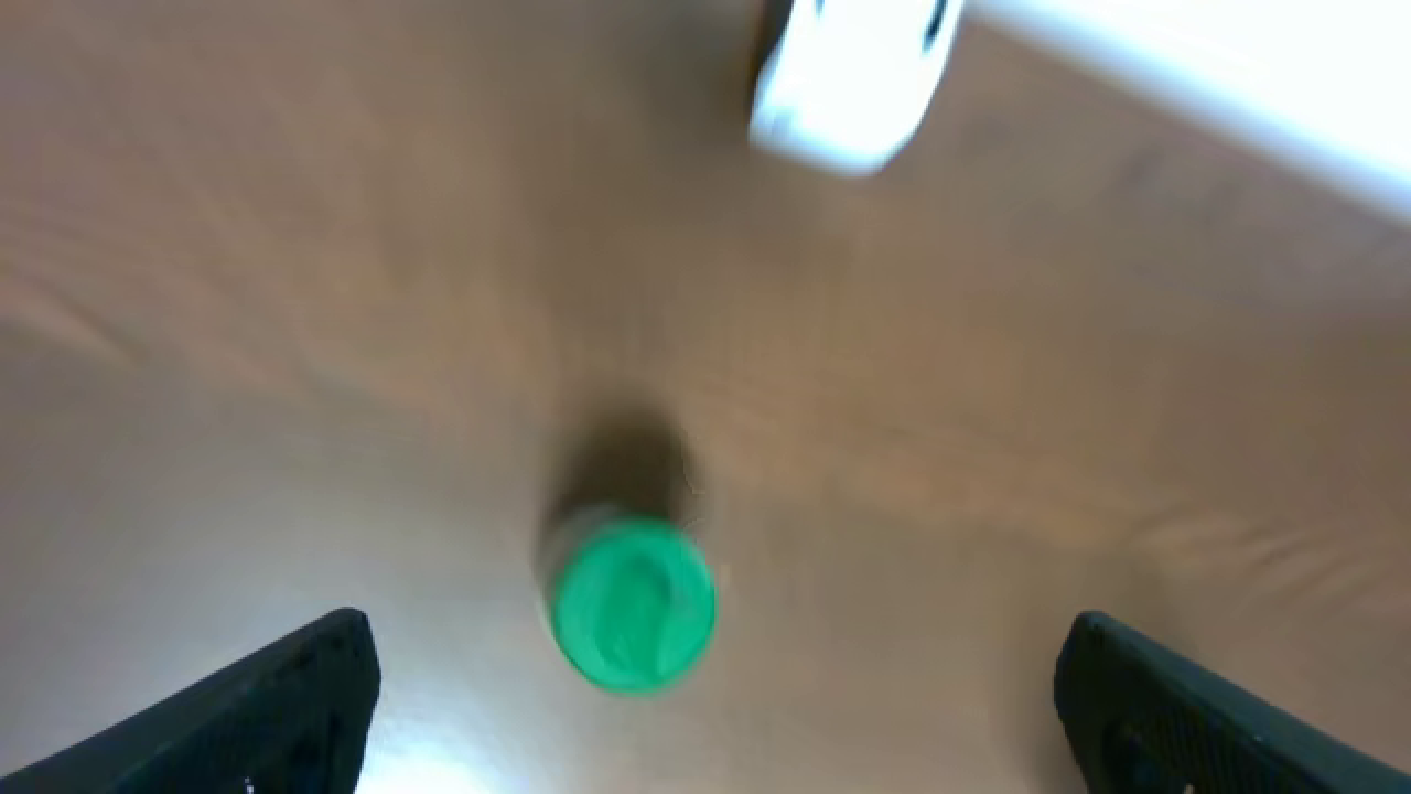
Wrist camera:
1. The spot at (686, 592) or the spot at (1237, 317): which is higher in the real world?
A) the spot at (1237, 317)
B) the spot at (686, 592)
B)
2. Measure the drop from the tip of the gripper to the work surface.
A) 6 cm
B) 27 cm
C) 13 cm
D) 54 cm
B)
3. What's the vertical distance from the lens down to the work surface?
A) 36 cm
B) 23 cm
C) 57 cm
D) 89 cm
A)
